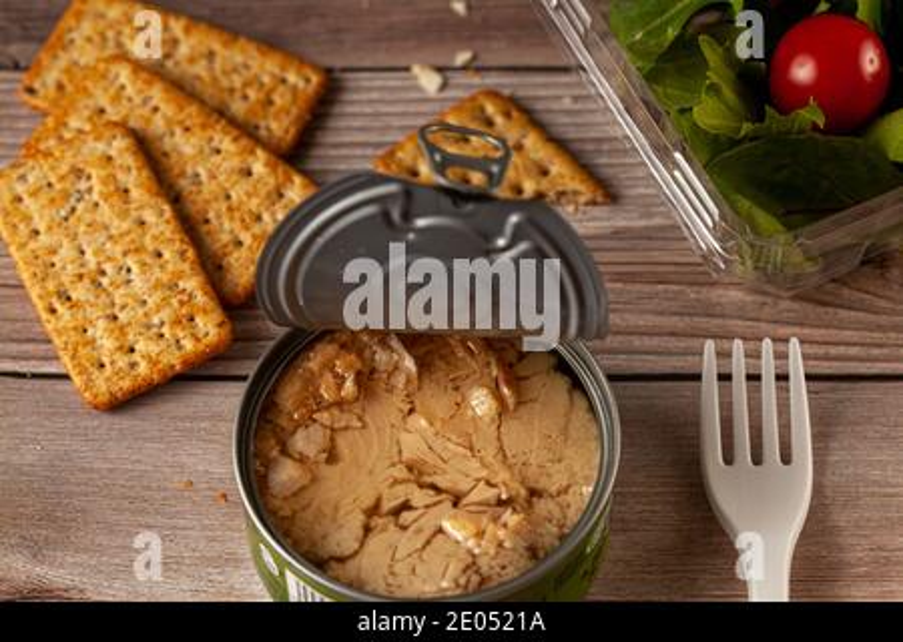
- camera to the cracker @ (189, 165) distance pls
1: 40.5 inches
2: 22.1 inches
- 2
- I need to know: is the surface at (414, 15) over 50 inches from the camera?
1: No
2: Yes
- 1
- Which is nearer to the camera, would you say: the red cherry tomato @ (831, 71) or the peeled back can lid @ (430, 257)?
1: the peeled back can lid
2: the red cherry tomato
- 1
